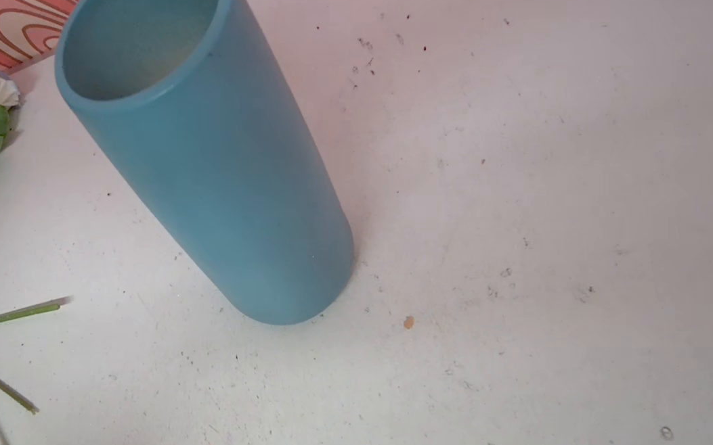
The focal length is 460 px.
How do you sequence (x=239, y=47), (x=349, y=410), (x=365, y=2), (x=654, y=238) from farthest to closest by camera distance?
1. (x=365, y=2)
2. (x=654, y=238)
3. (x=349, y=410)
4. (x=239, y=47)

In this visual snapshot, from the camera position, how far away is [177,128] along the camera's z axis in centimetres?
14.7

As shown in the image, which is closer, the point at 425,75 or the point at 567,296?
the point at 567,296

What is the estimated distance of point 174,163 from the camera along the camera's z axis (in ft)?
0.522

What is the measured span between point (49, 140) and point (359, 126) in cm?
34.2

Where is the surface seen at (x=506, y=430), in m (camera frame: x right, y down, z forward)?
(0.079, 0.110, 0.286)

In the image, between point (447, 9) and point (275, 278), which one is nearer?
point (275, 278)

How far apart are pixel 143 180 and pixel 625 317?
27.3 centimetres

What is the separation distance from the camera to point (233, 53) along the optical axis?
0.489ft

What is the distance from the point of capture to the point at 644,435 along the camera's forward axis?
0.923 ft

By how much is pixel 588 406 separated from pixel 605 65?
0.212 metres

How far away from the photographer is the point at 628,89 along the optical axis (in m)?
0.365

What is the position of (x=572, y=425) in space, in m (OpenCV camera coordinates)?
(0.110, 0.104, 0.285)

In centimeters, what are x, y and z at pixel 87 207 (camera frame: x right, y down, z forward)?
(-26.2, -1.5, 39.6)

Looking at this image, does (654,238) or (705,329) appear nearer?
(705,329)

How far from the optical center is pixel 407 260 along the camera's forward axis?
0.335 m

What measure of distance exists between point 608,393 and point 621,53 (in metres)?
0.212

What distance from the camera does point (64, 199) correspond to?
404mm

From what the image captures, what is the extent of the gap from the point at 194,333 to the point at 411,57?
0.270 meters

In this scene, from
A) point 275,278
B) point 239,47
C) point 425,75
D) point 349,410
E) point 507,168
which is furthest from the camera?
point 425,75

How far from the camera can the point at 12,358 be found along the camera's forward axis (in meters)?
0.339

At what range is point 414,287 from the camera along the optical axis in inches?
12.86

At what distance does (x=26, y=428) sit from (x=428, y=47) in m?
0.443
